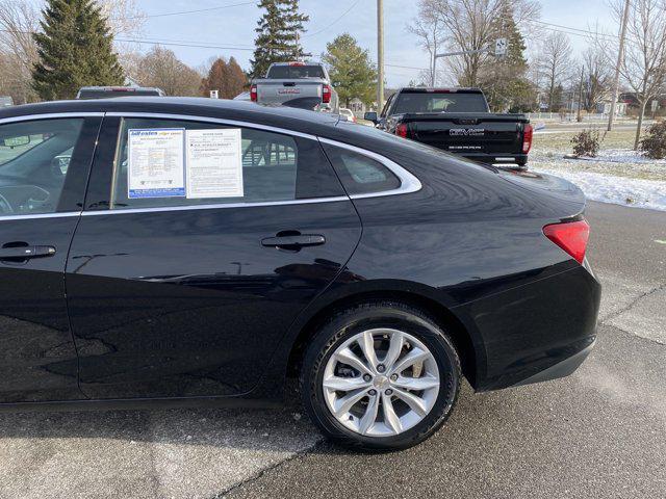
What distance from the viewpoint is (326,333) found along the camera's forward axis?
2.29 m

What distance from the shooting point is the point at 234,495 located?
2.22 meters

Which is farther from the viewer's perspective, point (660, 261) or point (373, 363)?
point (660, 261)

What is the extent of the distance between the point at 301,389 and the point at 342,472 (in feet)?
1.38

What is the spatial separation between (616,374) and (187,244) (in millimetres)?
2746

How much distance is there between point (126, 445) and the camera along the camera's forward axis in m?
2.54

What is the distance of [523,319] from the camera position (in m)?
2.40

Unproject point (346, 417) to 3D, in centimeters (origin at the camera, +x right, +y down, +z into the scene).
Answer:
(6, 80, 241)

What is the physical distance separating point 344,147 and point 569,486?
184 centimetres

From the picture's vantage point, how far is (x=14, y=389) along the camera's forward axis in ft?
7.64

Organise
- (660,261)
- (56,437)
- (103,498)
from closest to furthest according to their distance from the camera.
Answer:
(103,498) → (56,437) → (660,261)

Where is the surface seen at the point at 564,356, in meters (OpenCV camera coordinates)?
(1.14, 0.53, 2.51)

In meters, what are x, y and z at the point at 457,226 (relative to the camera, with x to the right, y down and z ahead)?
(0.57, -0.11, 2.35)

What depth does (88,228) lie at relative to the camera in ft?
7.38

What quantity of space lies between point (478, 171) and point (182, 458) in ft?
6.67

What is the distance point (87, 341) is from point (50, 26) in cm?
3715

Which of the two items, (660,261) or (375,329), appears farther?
(660,261)

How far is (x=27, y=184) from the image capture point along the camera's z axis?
2.53 m

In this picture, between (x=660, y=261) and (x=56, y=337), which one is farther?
(x=660, y=261)

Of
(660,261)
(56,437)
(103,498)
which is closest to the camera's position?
(103,498)

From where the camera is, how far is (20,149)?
273cm

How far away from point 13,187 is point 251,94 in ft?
29.6

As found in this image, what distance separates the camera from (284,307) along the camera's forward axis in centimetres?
227
